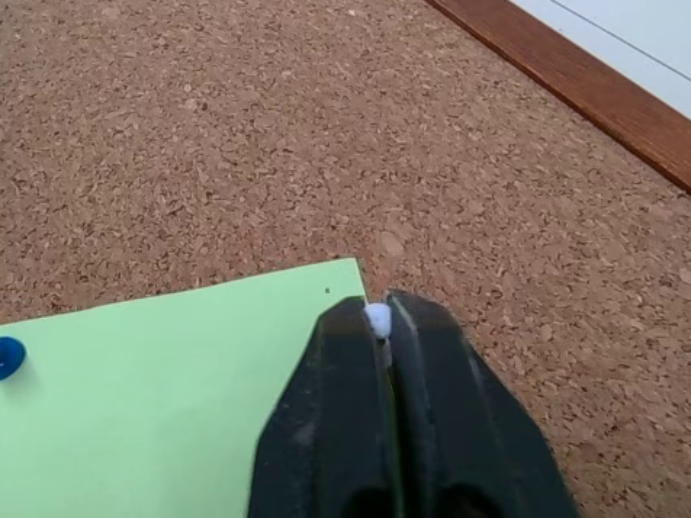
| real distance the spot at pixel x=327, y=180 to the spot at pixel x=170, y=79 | 5.7 centimeters |
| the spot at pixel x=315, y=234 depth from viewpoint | 12.4 centimeters |
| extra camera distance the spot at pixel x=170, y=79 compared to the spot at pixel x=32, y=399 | 5.1 centimeters |
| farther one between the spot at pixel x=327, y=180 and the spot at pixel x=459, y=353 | The spot at pixel x=327, y=180 |
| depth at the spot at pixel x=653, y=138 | 13.8 centimeters |
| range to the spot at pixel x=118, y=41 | 16.3 centimeters |
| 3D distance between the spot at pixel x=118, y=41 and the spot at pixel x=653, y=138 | 14.6 centimeters |
